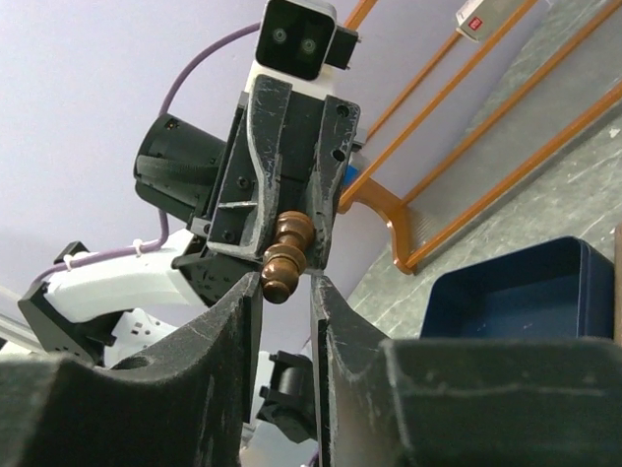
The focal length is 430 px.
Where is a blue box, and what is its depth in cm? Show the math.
Pixel: (537, 292)
Edges: (432, 287), (613, 287)
Span in the image = 613 - 432 = 181 px
Real span ≈ 18.7 cm
Depth = focal length · real span / span in the image = 430 · 18.7 / 181 = 44.4 cm
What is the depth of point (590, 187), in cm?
45.6
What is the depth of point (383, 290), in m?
0.727
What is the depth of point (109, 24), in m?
0.682
